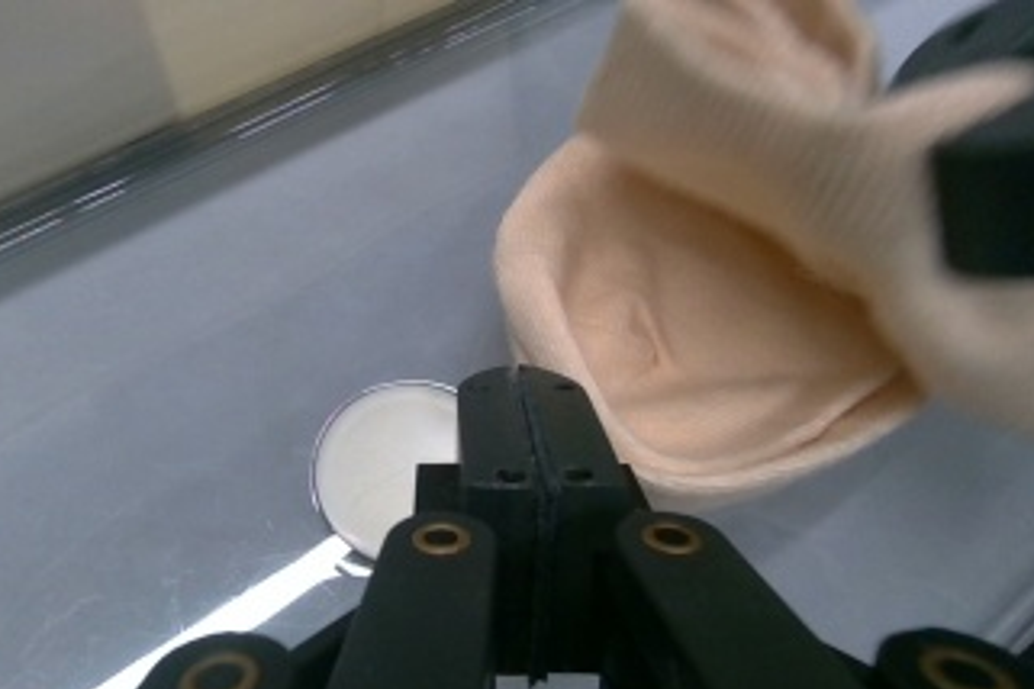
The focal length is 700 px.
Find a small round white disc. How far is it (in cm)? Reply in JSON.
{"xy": [388, 436], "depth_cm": 13.4}
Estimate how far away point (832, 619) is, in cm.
12.9
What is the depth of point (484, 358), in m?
0.148
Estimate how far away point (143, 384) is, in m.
0.142
